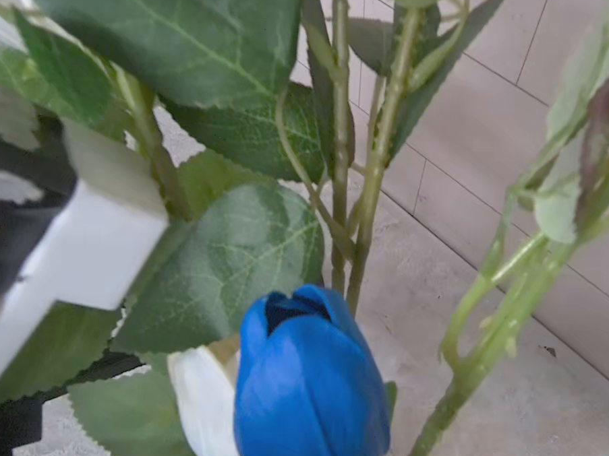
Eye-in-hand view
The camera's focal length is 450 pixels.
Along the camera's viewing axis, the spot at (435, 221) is 451 millimeters out.
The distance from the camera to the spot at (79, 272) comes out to 109 millimeters.
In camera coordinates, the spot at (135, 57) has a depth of 99 millimeters.
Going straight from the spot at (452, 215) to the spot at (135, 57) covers 375 millimeters.
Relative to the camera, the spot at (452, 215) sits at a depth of 428 millimeters.
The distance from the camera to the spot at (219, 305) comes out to 116 millimeters.
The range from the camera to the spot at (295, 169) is 123 millimeters.
